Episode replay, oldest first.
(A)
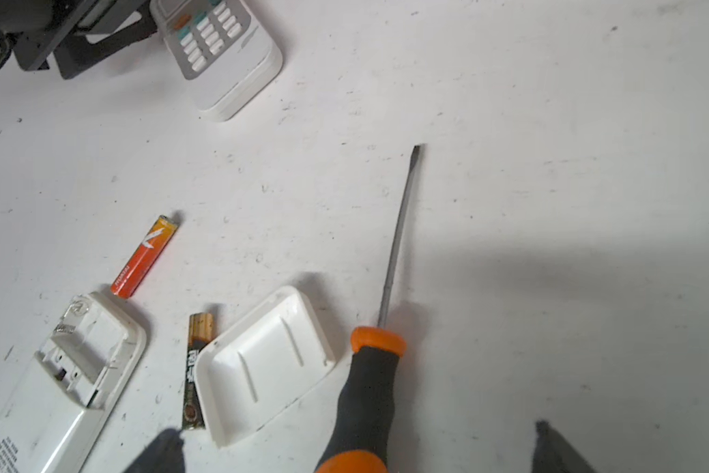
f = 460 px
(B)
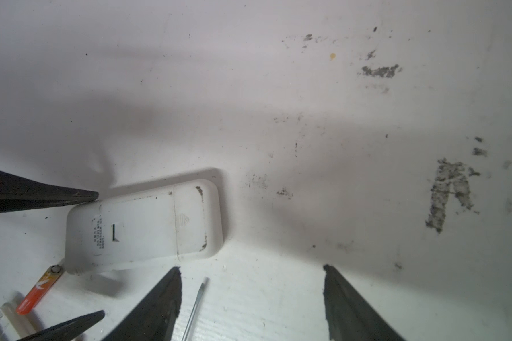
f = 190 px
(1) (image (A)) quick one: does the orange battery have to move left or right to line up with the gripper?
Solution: right
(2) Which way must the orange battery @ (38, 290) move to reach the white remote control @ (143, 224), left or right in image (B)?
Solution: right
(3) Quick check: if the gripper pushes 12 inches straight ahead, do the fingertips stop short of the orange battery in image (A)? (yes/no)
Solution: no
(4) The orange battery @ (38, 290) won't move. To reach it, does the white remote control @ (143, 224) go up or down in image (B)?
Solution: down
